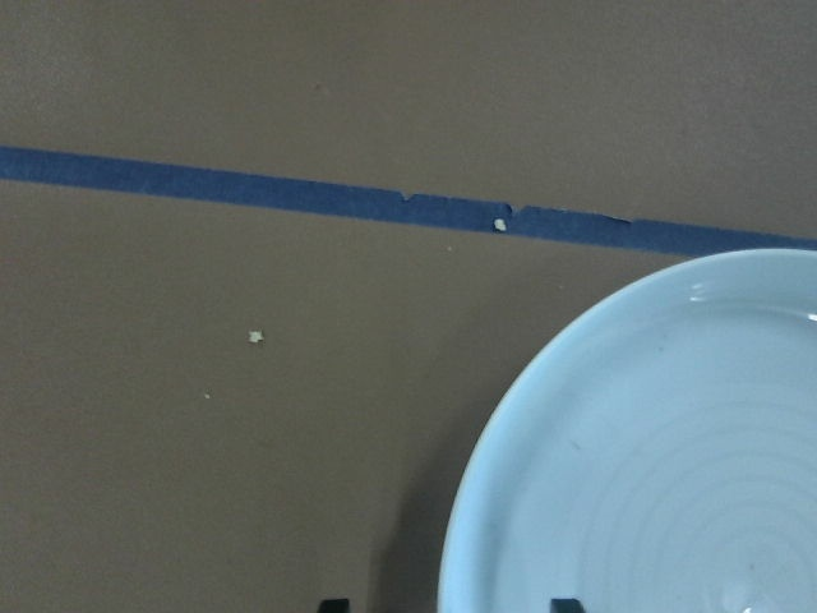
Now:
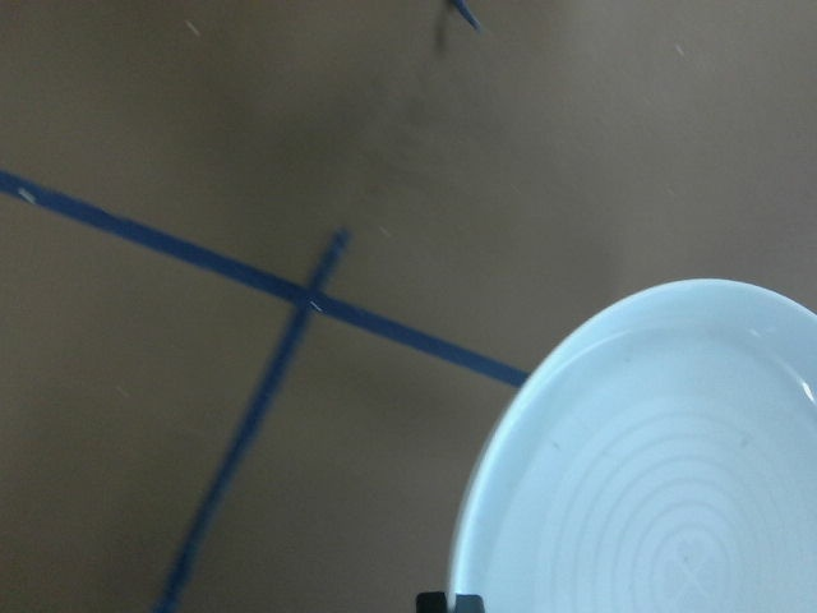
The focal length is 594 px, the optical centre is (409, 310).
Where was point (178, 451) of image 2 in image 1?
out of view
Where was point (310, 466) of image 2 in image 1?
out of view
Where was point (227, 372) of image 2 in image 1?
out of view
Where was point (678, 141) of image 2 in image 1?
out of view
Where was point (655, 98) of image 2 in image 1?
out of view
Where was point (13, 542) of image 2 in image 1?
out of view
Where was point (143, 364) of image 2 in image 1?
out of view
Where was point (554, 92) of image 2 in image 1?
out of view
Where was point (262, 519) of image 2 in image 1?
out of view
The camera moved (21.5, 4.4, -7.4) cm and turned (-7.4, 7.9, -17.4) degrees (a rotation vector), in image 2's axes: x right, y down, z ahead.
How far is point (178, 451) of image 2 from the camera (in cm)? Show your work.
Match in image 1: out of view, so can't triangulate
Depth ≈ 28.0 cm
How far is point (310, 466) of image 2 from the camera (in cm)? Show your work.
Match in image 1: out of view, so can't triangulate
Depth ≈ 29.3 cm
